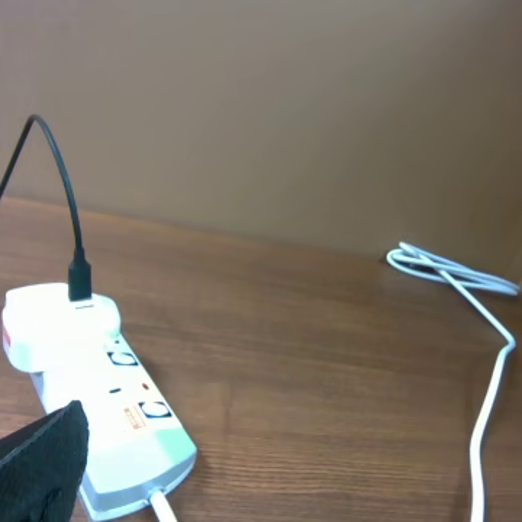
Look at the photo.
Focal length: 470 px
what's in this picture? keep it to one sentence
a white power strip with a charger and black cable plugged into it sits on a brown wood-look surface, with a looped white cable off to the right and a dark gripper finger at the lower left.
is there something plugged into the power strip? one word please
yes
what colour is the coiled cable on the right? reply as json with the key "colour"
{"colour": "white"}
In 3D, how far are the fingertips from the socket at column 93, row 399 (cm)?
24.8
